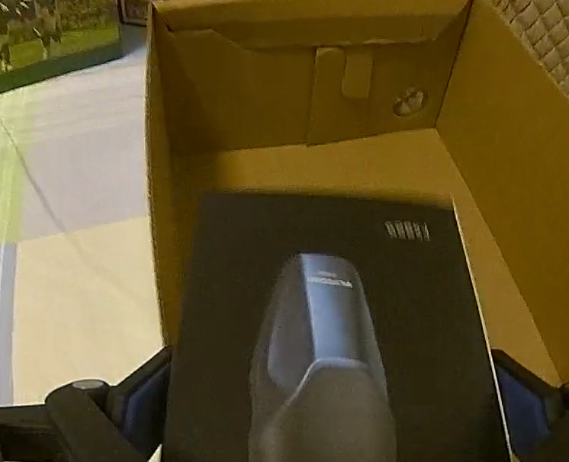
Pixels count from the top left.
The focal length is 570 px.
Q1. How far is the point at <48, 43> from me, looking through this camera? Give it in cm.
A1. 42.7 cm.

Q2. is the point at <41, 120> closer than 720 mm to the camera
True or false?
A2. True.

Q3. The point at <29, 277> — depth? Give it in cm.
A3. 33.7 cm.

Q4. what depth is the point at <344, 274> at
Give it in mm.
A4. 129 mm.

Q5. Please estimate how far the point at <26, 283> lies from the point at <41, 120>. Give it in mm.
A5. 153 mm.

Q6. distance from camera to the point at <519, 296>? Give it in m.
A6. 0.344 m.

